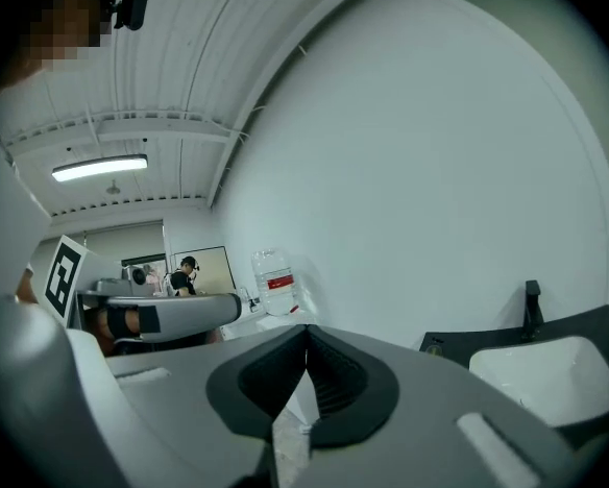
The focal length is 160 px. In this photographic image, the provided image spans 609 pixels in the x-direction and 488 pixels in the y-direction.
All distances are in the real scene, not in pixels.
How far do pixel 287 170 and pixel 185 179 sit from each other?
93.43 inches

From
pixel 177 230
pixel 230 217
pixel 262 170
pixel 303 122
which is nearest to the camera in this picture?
pixel 303 122

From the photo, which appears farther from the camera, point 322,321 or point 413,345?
point 322,321

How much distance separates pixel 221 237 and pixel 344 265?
291.3 cm

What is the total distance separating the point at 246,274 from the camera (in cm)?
214.2

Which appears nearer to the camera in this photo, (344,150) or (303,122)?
(344,150)

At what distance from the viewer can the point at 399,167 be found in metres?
0.562

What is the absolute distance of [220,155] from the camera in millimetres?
2101

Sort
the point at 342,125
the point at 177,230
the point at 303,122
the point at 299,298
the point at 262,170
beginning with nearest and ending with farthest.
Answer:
the point at 342,125 < the point at 303,122 < the point at 299,298 < the point at 262,170 < the point at 177,230

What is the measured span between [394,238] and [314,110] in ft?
3.097

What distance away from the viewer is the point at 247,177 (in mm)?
1715

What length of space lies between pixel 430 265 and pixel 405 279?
0.127 metres

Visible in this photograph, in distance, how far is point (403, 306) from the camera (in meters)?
0.615

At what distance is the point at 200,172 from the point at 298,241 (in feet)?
7.881

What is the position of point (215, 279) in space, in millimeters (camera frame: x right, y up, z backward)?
(-1675, -662, -2716)

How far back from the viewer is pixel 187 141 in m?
1.589

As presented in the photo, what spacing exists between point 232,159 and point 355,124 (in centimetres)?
207.0

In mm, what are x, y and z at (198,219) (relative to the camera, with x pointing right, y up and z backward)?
(-2291, 539, -3075)

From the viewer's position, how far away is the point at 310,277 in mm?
1084

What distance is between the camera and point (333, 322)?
0.957 meters

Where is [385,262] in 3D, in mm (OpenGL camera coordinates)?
(370, -83, -667)

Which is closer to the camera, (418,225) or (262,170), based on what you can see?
(418,225)

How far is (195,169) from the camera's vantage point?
2183 mm
